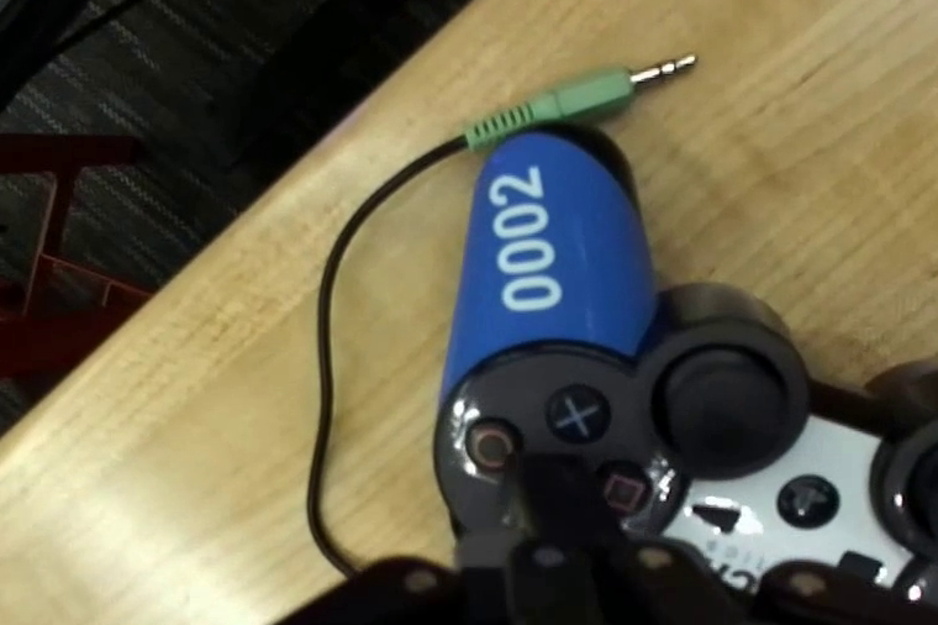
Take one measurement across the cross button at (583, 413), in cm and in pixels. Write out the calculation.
Actual size ≈ 1.1 cm
Edge pixels: (547, 421), (608, 409)
Apparent size = √((608 - 547)² + (421 - 409)²) = 62 px
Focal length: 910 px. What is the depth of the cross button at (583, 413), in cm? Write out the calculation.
Depth = focal length × actual size / apparent size = 910 × 1.1 / 62 = 16.1 cm
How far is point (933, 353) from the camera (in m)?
0.196
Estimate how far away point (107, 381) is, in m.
0.234
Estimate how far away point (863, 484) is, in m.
0.156
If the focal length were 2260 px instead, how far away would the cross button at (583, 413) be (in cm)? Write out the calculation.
Depth = focal length × actual size / apparent size = 2260 × 1.1 / 62 = 40.1 cm
